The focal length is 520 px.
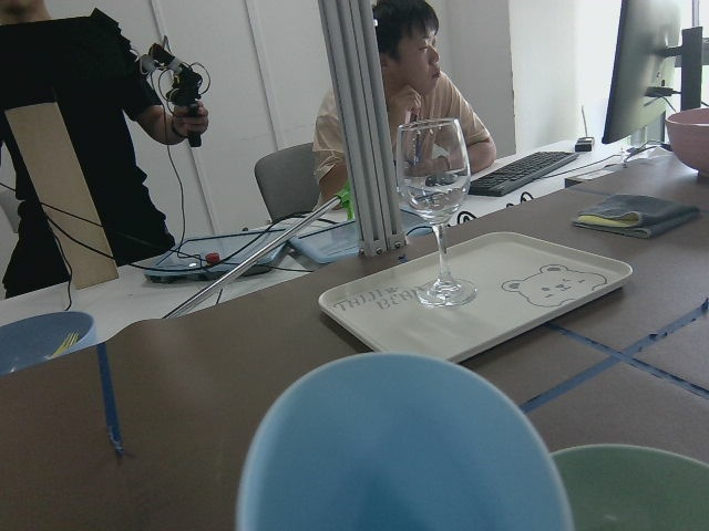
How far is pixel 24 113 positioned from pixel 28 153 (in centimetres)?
7.8

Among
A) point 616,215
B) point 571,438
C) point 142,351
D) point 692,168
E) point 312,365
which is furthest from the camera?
point 692,168

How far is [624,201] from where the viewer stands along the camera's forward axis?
77.0 centimetres

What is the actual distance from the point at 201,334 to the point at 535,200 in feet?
1.99

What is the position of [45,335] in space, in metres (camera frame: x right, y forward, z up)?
(-0.448, 0.745, -0.098)

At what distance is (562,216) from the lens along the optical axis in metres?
0.80

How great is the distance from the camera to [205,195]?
8.261ft

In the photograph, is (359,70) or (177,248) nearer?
(359,70)

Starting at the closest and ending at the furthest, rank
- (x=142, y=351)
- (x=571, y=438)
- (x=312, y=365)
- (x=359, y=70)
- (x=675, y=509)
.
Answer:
(x=675, y=509)
(x=571, y=438)
(x=312, y=365)
(x=142, y=351)
(x=359, y=70)

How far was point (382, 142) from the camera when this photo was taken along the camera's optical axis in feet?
2.31

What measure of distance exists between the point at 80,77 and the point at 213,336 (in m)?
0.76

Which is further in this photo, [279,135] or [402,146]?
[279,135]

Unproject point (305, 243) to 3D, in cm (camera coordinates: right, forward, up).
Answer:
(-10.6, 110.0, 5.3)

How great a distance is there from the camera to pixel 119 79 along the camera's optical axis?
1.12 meters

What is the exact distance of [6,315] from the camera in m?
1.04

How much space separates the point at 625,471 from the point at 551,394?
0.14m

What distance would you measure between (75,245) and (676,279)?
1096 mm

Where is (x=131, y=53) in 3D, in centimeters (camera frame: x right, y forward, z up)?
(-48.8, 112.1, 46.9)

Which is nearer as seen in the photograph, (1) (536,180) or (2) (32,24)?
(2) (32,24)

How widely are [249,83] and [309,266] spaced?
1772 mm

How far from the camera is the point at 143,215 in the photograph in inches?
60.85

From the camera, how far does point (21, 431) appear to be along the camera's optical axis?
18.41 inches

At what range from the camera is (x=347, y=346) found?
1.722 feet
